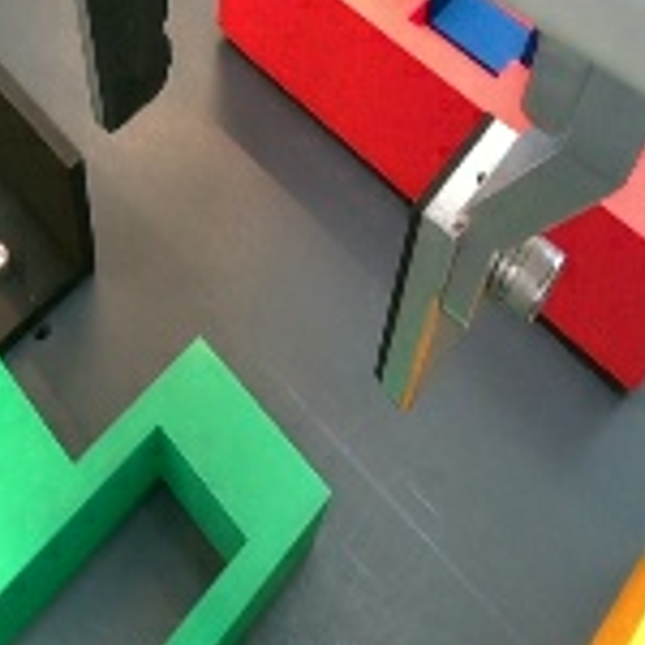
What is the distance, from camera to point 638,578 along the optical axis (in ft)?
0.797

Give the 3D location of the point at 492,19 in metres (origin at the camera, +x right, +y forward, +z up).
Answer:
(0.073, 0.312, 0.100)

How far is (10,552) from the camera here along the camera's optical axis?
18.5 cm

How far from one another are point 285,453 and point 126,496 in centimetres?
5.6

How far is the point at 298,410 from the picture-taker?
0.259 metres

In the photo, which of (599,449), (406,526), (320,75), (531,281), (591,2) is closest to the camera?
(591,2)

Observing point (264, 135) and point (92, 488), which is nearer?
point (92, 488)

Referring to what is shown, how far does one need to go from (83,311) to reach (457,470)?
0.501 feet

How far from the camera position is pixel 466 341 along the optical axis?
0.944 feet

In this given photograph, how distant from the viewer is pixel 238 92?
1.086ft

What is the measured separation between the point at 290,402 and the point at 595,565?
118 millimetres

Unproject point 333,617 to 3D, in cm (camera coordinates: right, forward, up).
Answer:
(0.3, 22.7, -7.5)

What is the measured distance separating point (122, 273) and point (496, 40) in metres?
0.177

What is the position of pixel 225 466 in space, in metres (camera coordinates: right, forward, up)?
(-0.031, 0.210, -0.034)

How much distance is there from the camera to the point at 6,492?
0.632ft

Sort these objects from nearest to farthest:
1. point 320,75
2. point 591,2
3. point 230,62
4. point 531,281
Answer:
1. point 591,2
2. point 531,281
3. point 320,75
4. point 230,62

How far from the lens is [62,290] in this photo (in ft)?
0.846

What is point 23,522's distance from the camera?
0.623ft

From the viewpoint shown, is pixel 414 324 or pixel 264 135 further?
pixel 264 135

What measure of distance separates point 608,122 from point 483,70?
0.710 ft

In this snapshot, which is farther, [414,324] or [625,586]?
[625,586]

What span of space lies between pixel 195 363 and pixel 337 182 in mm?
118

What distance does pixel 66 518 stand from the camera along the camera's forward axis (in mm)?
193
